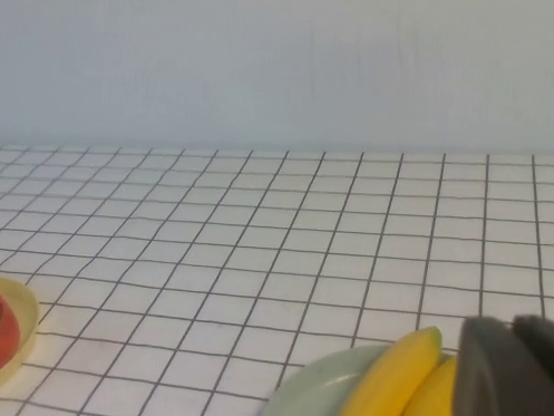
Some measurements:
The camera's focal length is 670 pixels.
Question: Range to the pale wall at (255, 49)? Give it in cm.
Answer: about 79.1 centimetres

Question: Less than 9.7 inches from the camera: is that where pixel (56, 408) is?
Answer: no

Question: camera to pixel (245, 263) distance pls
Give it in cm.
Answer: about 66.3 centimetres

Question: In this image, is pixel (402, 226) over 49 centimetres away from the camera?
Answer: yes

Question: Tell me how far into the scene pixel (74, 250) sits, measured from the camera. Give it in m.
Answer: about 0.723 metres

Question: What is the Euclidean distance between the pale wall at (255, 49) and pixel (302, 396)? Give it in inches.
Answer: about 17.3 inches

